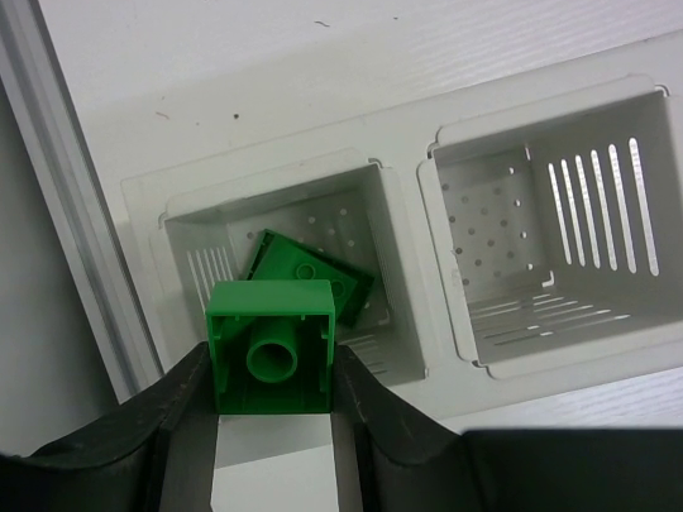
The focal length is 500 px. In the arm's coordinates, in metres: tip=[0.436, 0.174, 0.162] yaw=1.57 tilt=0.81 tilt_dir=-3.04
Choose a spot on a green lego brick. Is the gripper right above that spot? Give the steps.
Green lego brick: pixel (272, 326)
Going straight down, the gripper lands at: (275, 356)
Gap right in the picture ≈ 0.002 m
Gap up in the picture ≈ 0.011 m
Picture right, in the arm's axes = (cos(yaw), sin(yaw)) = (cos(1.57), sin(1.57)) = (0.001, 1.000)
Picture up, in the arm's axes = (-sin(yaw), cos(yaw)) = (-1.000, 0.001)
Move = gap right × picture right + gap up × picture up = 0.002 × (0.001, 1.000) + 0.011 × (-1.000, 0.001) = (-0.011, 0.002) m
New position = tip + move = (0.436, 0.174) + (-0.011, 0.002) = (0.425, 0.176) m
Length of the move = √((-0.011)² + 0.002²) = 0.011 m
Lined up (within 0.02 m)? 0.011 < 0.02, so yes
